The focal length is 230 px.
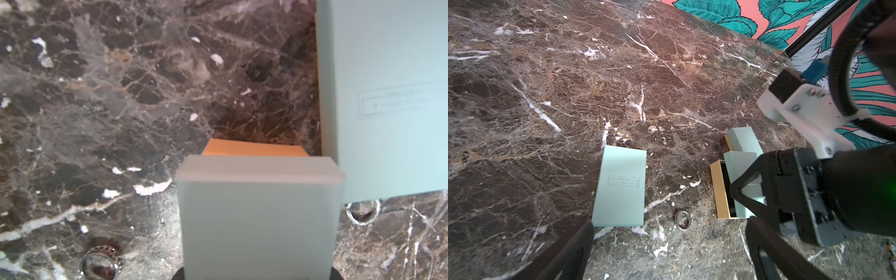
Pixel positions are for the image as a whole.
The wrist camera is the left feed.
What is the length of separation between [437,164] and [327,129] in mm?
47

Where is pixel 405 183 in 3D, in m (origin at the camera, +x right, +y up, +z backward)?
(0.078, -0.018, -0.091)

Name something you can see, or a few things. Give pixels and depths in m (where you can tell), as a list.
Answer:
- flat lid [391, 82]: 0.081 m
- tabletop [105, 71]: 0.121 m
- mint box [260, 227]

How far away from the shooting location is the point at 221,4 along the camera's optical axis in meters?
0.11

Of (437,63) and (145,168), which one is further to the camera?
(145,168)

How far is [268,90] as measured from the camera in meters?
0.12

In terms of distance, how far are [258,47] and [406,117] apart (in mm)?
70

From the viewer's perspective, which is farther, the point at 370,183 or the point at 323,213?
the point at 370,183

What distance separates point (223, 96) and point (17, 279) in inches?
6.41

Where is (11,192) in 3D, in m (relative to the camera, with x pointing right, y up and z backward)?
(-0.113, -0.026, -0.143)

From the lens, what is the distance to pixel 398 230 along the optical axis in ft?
0.42

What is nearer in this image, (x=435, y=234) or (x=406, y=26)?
(x=406, y=26)

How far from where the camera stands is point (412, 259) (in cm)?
13.1

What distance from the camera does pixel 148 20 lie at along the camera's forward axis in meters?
0.11

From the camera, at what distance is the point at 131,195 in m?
0.14

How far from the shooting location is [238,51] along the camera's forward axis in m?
0.11

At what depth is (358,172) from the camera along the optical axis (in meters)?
0.09

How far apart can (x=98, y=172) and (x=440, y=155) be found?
0.16 m
